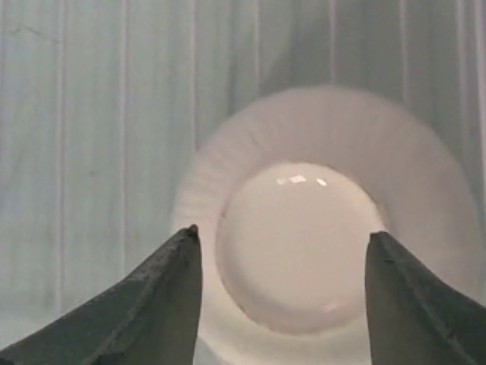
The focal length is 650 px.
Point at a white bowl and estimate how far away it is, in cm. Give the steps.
Location: (320, 169)
Edges: (209, 349), (427, 128)
Span in pixels = sqrt((427 - 209)**2 + (349 - 128)**2) = 310 px
Physical span ~ 9.9 cm
Depth = focal length * physical span / span in pixels = 650 * 9.9 / 310 = 20.8 cm
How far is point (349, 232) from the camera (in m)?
0.193
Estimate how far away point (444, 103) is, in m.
0.280
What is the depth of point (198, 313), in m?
0.131
